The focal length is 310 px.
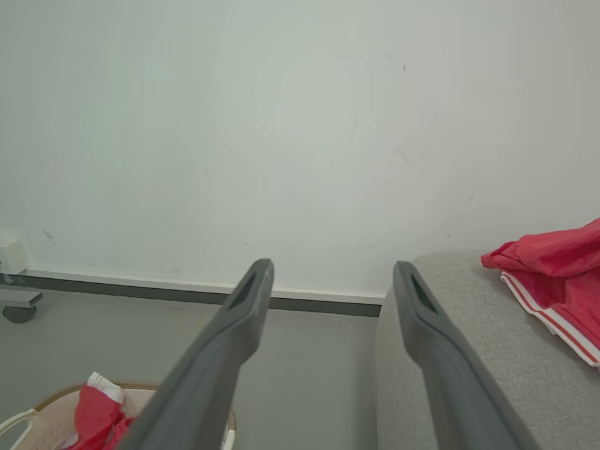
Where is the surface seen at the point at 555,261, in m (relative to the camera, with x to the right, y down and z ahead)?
(0.248, 0.034, 0.264)

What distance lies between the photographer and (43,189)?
81.8 cm

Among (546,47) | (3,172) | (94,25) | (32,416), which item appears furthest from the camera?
(3,172)

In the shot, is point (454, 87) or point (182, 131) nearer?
point (454, 87)

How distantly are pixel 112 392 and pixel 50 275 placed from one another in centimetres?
63.6

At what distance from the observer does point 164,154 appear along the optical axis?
2.370ft

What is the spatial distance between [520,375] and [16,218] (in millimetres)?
1150

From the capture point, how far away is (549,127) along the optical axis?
21.49 inches

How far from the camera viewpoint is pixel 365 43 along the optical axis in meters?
0.563

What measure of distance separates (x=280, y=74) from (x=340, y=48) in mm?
122

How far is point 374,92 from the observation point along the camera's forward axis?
0.591 meters

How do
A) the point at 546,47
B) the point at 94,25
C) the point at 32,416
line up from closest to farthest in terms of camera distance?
the point at 32,416 < the point at 546,47 < the point at 94,25

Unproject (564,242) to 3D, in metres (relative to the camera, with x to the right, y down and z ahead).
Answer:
(0.251, 0.016, 0.257)

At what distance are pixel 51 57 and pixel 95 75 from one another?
10.0cm

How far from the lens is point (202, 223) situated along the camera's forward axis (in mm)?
776

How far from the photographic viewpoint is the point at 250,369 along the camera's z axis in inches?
26.19

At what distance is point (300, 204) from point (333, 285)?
0.768 ft

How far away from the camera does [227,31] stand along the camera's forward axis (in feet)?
1.975

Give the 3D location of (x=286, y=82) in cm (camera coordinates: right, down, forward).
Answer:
(-2.5, -27.6, 61.6)

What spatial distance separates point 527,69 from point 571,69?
0.080 meters

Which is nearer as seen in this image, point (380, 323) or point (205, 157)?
point (380, 323)

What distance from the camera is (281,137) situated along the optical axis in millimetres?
660

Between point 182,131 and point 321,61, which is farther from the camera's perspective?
point 182,131
